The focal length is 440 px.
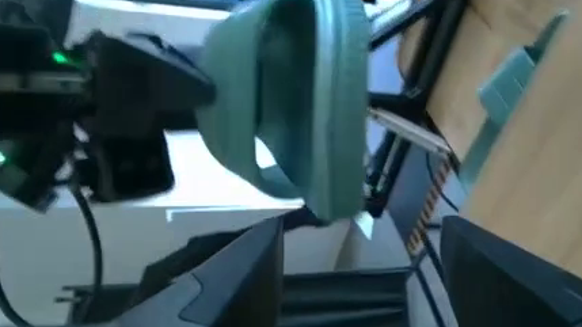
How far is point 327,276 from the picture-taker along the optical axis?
8.026ft

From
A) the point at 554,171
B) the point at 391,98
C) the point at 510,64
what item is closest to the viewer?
the point at 554,171

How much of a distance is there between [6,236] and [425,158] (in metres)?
2.32

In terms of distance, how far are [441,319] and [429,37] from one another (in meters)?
1.85

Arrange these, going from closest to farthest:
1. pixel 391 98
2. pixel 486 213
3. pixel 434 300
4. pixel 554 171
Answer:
pixel 554 171 → pixel 486 213 → pixel 391 98 → pixel 434 300

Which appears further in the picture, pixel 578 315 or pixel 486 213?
pixel 486 213

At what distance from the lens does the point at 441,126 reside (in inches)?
27.12

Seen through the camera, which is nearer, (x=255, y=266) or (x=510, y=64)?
(x=255, y=266)

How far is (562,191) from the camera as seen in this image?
283mm

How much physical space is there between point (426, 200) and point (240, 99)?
0.58 m

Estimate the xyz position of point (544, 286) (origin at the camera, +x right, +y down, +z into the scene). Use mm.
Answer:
(40, 20, 66)

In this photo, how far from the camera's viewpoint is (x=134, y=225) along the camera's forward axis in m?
2.53

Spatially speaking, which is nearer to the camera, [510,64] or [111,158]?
[111,158]

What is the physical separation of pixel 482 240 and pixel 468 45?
61.1cm

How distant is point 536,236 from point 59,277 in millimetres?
2626

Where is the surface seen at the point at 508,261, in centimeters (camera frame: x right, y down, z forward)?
(3.9, 1.8, 7.7)

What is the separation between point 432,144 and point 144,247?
2.21 meters

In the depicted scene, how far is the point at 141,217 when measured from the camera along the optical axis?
2534 millimetres

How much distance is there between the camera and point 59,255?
2.41 meters

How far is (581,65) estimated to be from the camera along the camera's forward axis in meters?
0.27

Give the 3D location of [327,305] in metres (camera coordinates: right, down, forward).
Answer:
(0.205, 0.779, 2.403)

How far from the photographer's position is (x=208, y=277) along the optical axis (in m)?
0.07

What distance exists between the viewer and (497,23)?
561 mm
